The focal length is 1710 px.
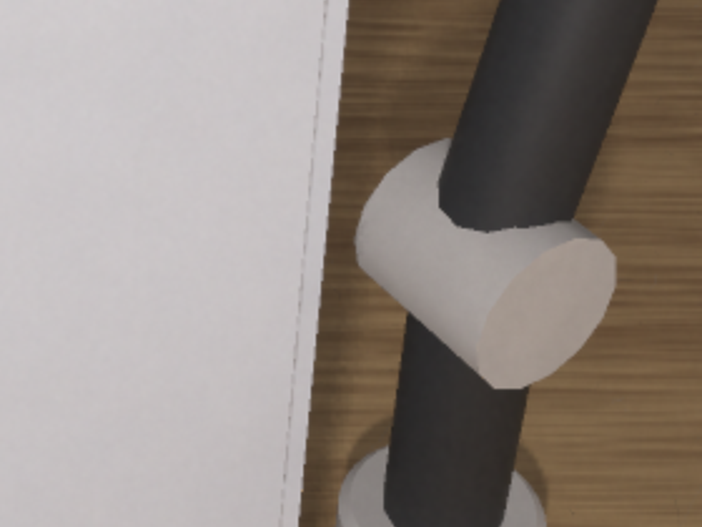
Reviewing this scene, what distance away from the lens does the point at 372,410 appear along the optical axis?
2.363 feet

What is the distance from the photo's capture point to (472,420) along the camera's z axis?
0.578 meters

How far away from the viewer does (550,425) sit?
2.374 ft

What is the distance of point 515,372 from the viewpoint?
0.553 m

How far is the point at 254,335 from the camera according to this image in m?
0.365

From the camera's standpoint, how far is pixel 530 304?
0.537 meters
